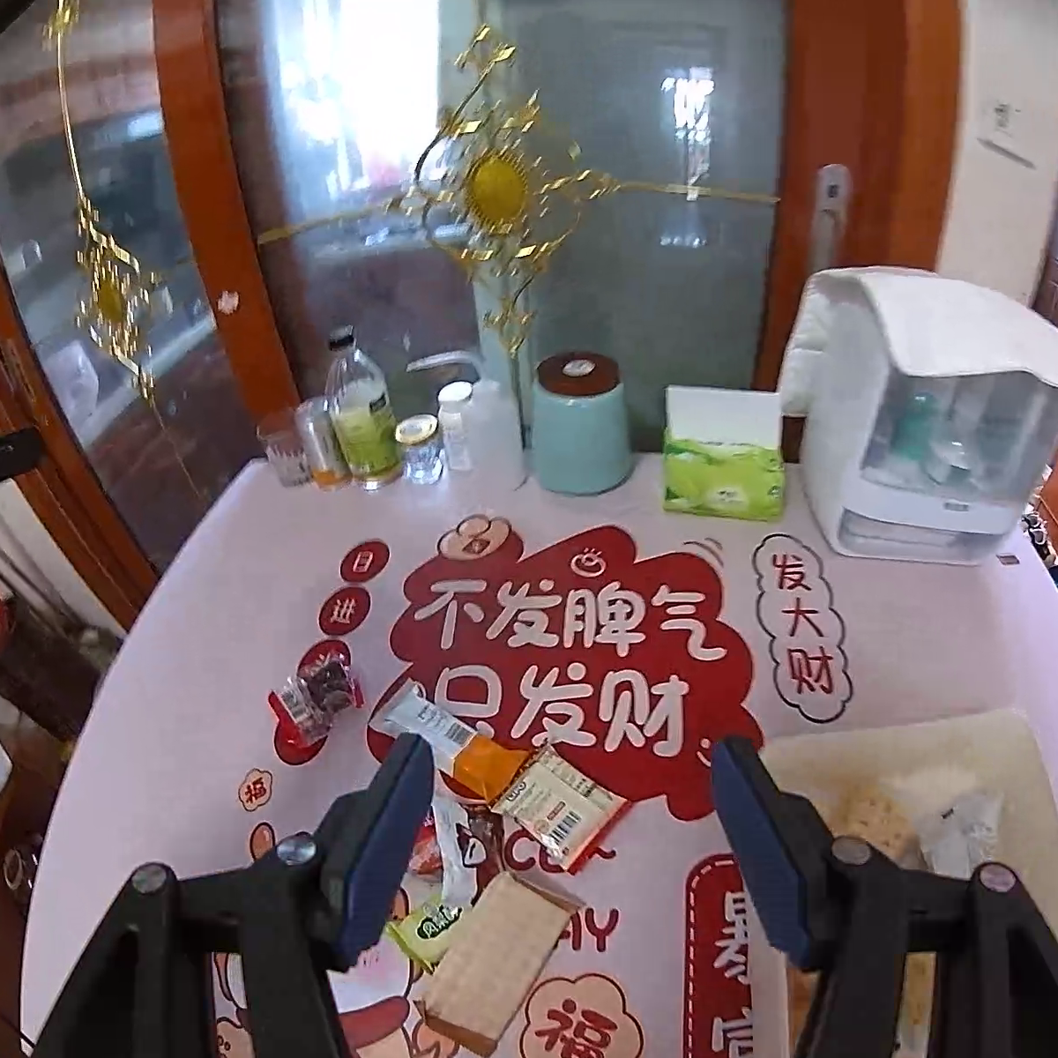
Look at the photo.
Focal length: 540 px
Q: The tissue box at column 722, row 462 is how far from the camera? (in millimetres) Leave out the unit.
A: 527
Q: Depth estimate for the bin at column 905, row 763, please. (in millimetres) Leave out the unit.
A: 341
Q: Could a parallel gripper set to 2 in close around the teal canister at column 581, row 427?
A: no
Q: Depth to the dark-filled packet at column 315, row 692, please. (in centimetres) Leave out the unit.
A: 42.5
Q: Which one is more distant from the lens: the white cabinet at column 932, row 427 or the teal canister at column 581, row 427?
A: teal canister
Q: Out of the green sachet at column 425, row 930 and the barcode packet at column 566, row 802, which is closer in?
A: green sachet
